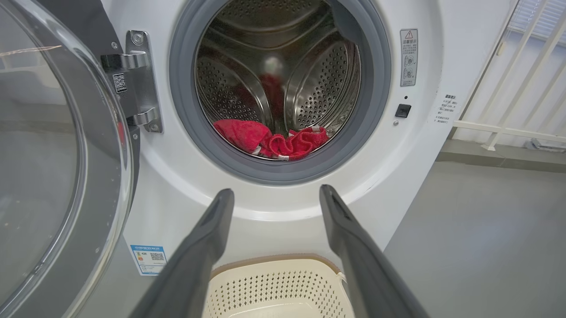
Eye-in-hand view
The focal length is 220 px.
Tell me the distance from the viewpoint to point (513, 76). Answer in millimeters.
1067
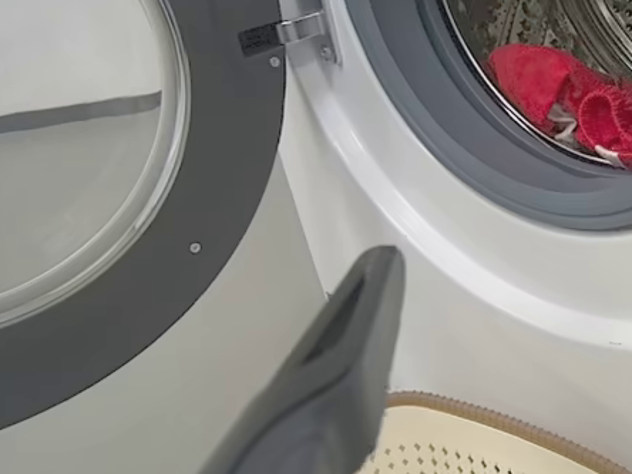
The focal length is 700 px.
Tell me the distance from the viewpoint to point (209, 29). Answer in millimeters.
494
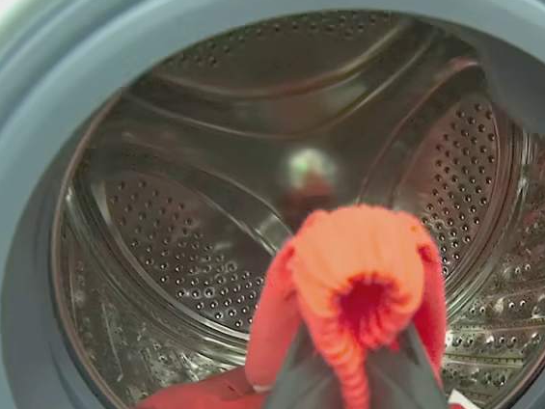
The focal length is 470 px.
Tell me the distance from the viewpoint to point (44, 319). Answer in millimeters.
206
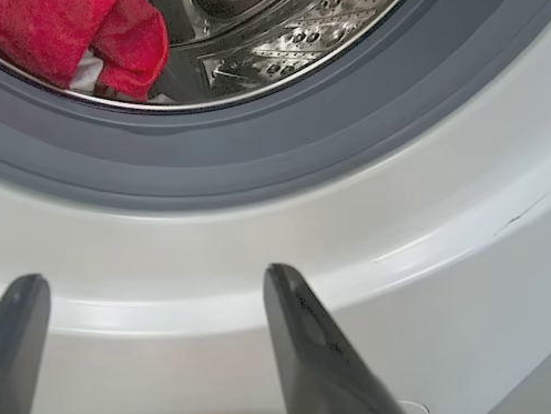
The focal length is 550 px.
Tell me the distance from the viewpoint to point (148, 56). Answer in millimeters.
274
